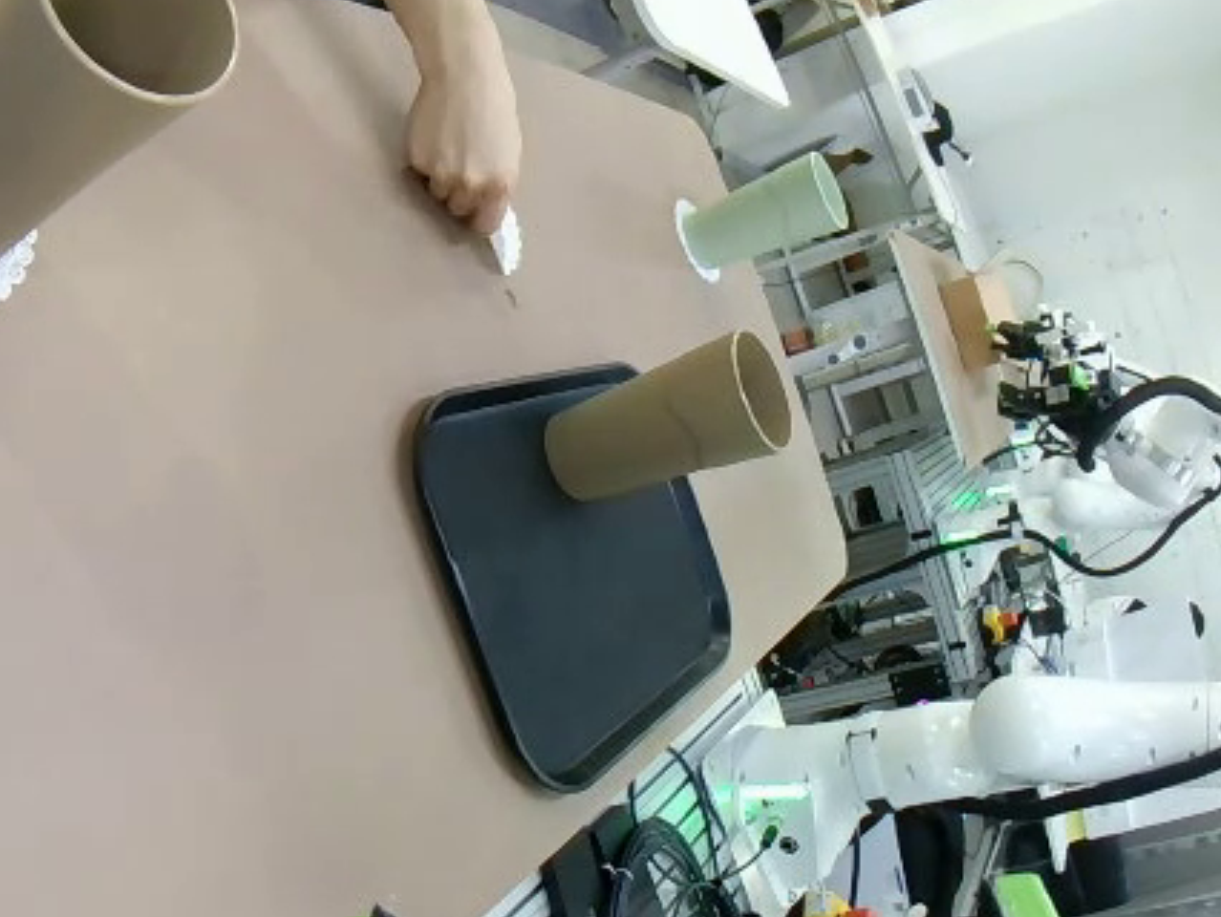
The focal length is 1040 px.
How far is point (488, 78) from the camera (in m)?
0.620
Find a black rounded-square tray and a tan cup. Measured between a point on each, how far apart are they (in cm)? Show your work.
Black rounded-square tray: at (594, 611), depth ≈ 73.5 cm
Tan cup: at (41, 67), depth ≈ 25.7 cm
Offset in the image plane ≈ 23.5 cm
Depth offset = 73.5 - 25.7 = 47.8 cm
Distance = sqrt(offset in the image plane^2 + depth offset^2) = sqrt(23.5^2 + 47.8^2) = 53.3 cm
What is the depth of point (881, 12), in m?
3.471
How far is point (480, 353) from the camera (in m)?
0.685
